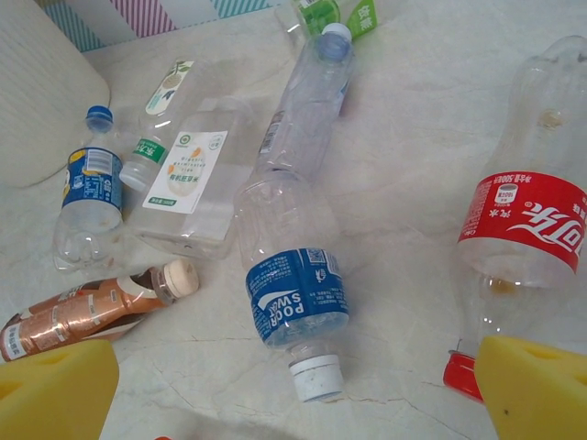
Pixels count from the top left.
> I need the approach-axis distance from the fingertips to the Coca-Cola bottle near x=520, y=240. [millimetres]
98 millimetres.
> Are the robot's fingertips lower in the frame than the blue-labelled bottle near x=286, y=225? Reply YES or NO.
YES.
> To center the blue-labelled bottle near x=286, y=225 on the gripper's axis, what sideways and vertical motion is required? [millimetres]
Left by 4 millimetres and down by 45 millimetres.
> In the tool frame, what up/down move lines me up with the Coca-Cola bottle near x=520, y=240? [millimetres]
Down by 21 millimetres.
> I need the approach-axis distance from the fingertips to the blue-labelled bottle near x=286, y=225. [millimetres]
165 millimetres.
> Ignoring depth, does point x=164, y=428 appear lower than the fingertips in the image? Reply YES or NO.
YES.
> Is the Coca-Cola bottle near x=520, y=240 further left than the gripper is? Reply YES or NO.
NO.
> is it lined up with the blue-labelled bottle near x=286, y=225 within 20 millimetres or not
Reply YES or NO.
NO.
